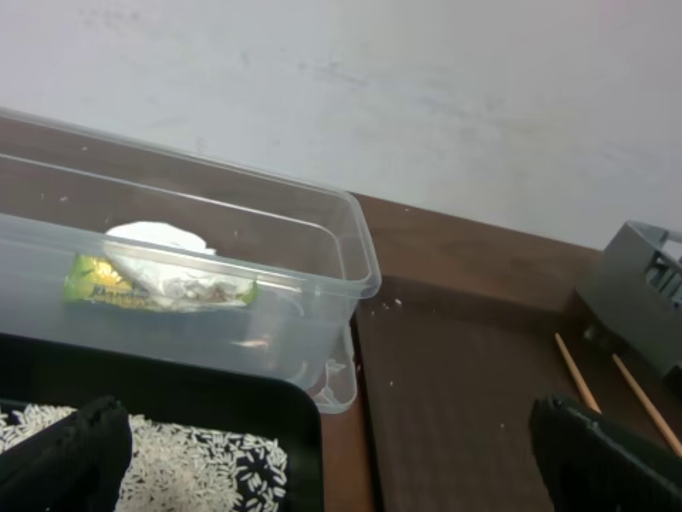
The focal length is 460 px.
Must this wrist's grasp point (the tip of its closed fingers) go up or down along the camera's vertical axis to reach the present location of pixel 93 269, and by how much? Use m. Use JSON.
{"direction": "up", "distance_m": 0.027}

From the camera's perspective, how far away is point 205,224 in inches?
14.04

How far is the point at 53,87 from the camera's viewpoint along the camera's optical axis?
20.12 inches

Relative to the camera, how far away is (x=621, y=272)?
520mm

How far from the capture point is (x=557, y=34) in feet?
1.792

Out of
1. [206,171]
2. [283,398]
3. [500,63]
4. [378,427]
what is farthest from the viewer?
[500,63]

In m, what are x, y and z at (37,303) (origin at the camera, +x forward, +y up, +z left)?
(0.236, -0.025, 0.159)

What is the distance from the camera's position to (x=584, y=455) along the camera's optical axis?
0.073 m

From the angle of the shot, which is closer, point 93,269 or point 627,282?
point 93,269

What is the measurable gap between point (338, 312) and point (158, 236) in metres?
0.152

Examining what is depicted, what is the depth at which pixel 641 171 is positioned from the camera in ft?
2.141

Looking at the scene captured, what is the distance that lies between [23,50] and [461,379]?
0.558 meters

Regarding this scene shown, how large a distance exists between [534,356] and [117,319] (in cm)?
35.2

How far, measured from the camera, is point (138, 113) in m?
0.536

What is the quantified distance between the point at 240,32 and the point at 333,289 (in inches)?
15.04

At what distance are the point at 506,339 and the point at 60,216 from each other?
0.391 meters

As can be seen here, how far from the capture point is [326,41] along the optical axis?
1.707ft

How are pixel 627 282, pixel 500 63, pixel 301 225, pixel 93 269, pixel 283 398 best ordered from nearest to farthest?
pixel 93 269 → pixel 283 398 → pixel 301 225 → pixel 627 282 → pixel 500 63

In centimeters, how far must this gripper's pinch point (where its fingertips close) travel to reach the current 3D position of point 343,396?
22.6

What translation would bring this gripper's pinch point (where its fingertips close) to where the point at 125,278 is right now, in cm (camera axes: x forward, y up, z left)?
(13.8, 2.3, 10.7)

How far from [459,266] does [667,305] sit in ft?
0.665

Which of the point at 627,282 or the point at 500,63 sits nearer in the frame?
the point at 627,282

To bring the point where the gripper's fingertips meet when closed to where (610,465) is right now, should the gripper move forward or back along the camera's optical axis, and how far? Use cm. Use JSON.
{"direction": "back", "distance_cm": 2.8}

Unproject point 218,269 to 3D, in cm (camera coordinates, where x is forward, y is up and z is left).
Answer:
(23.5, -0.7, 6.3)

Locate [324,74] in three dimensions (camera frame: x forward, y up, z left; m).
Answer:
(0.538, 0.212, 0.020)

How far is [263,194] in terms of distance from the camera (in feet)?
1.148

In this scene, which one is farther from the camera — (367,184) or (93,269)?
(367,184)
